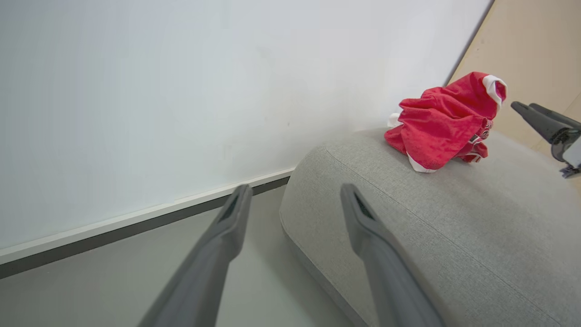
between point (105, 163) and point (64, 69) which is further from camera point (105, 163)
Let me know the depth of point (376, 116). approx. 101.9 cm
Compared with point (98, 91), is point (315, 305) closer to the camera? no
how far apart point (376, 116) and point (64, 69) approx. 102.4 cm
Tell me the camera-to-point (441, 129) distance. approx. 37.8 cm
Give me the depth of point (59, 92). approx. 30.8 cm
